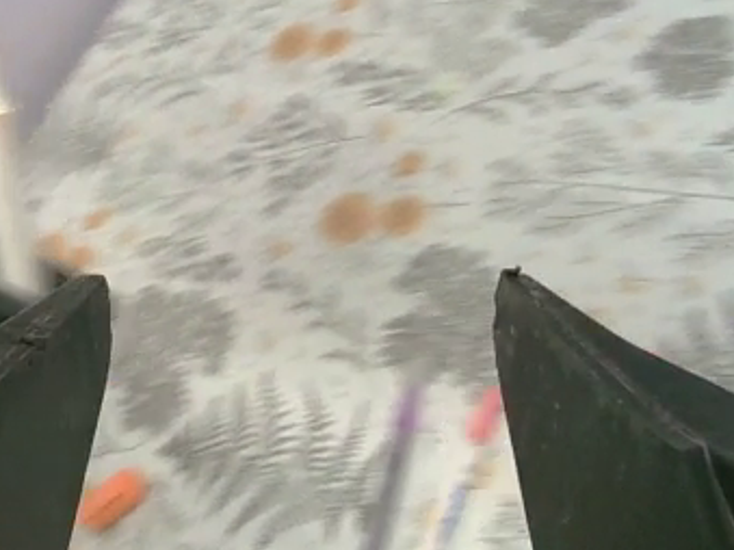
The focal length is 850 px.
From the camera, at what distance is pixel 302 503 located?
1.605 feet

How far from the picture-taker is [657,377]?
10.1 cm

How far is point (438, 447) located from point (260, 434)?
0.115 metres

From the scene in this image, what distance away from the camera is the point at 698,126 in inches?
18.72

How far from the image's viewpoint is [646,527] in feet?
0.286

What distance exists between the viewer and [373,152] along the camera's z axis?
572mm

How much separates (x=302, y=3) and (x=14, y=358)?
61.8 cm

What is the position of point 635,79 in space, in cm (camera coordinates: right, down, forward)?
(15.9, -11.7, 50.5)

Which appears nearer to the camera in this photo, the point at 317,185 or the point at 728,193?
the point at 728,193

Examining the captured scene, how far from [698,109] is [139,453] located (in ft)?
1.309

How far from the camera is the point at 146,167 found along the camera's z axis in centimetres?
67.4

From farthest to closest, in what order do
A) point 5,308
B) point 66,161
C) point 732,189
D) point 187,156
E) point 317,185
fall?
point 66,161, point 187,156, point 317,185, point 732,189, point 5,308

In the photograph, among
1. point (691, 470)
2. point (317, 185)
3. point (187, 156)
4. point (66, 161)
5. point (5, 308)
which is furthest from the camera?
point (66, 161)

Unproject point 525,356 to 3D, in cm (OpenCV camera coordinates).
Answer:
(2.4, 1.2, 13.3)

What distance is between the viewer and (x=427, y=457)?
1.532 ft

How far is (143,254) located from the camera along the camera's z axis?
63.3 cm

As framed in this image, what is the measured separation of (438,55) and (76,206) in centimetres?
32.7

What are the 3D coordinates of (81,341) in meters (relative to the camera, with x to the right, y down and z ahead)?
(-0.044, 0.010, 0.129)

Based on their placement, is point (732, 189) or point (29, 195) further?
point (29, 195)

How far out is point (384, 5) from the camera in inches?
24.77

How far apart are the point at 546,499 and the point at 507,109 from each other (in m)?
0.441

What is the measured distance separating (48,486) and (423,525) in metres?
0.360

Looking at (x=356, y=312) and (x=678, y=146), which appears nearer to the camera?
(x=678, y=146)
